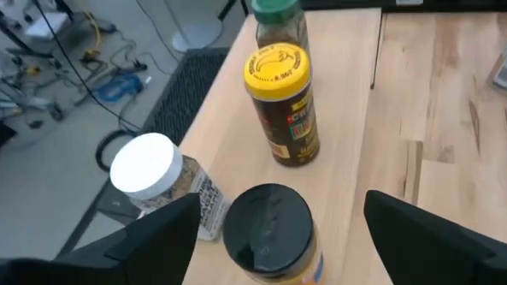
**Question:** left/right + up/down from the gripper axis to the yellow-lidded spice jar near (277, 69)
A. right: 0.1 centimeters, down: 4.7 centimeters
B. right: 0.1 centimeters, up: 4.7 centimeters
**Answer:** B

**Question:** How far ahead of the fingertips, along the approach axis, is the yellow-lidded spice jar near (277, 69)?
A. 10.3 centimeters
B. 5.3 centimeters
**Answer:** A

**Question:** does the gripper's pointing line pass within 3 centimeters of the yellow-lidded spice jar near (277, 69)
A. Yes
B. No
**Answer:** B

